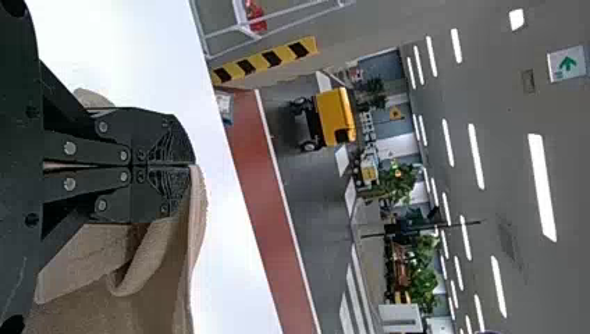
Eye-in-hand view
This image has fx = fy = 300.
nearer item, the surface at <354, 253> vs the surface at <551, 71> ... surface at <551, 71>
nearer item, the surface at <553, 262> vs the surface at <263, 301> ... surface at <263, 301>
nearer item, the surface at <525, 226> vs the surface at <547, 221> ... surface at <547, 221>
